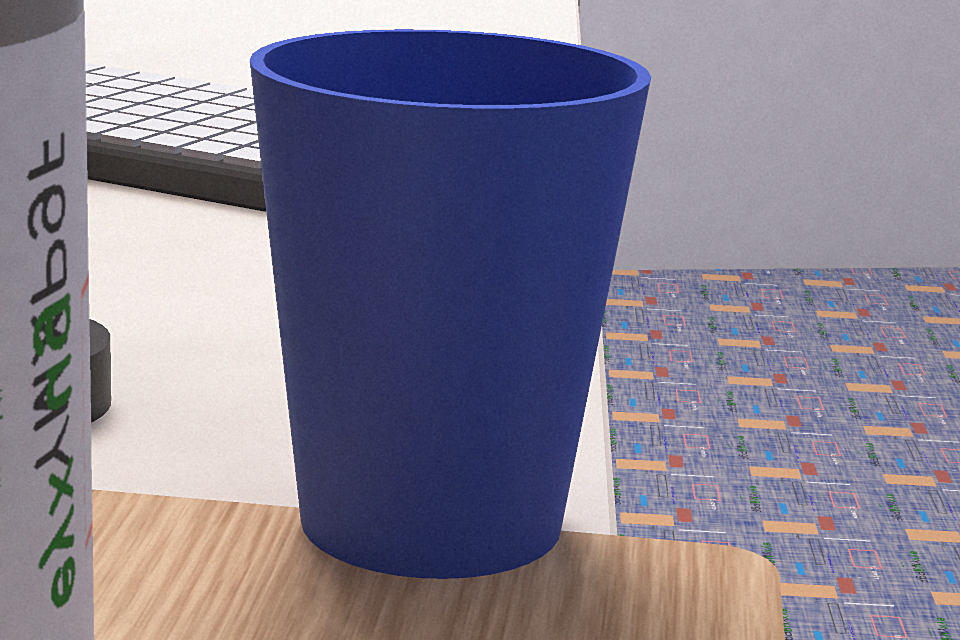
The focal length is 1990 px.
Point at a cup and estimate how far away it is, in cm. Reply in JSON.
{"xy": [441, 281], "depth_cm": 42.0}
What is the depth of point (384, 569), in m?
0.45
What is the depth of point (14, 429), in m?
0.23
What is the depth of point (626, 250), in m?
3.98
